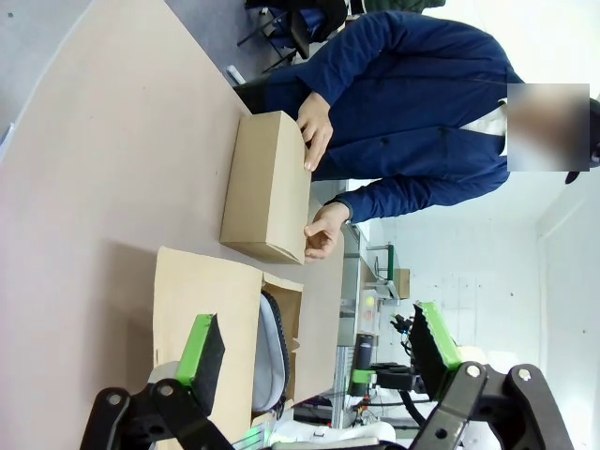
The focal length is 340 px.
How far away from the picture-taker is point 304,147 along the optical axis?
665 mm

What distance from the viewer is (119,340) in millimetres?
346

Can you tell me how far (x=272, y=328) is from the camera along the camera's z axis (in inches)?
20.54

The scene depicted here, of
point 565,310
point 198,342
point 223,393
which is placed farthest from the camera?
point 565,310

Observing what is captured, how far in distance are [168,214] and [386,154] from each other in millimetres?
517

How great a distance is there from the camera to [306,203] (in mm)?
672

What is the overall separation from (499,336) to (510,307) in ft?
1.076

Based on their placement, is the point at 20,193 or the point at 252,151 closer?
the point at 20,193

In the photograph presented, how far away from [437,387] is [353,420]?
2502mm

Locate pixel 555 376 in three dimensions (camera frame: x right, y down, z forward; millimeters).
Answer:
(2497, 1430, 2426)

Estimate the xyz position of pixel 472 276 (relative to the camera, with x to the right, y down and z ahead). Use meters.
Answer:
(1.842, 0.493, 3.304)

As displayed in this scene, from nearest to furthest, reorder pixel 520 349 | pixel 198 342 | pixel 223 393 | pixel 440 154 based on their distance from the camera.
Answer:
1. pixel 198 342
2. pixel 223 393
3. pixel 440 154
4. pixel 520 349

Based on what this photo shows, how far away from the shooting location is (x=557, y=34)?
5.386ft

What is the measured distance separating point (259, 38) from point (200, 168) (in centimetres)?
221.7

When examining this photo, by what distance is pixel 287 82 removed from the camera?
0.769m

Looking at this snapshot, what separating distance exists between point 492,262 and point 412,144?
3169 mm

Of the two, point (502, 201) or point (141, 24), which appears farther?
point (502, 201)

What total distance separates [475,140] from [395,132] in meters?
0.192

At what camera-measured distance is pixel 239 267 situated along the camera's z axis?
1.470 ft

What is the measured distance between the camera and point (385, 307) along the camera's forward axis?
10.703 feet

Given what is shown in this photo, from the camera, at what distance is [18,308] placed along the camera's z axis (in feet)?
0.751

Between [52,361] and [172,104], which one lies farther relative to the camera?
[172,104]

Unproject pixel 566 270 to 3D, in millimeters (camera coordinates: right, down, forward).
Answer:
(2605, 395, 2582)
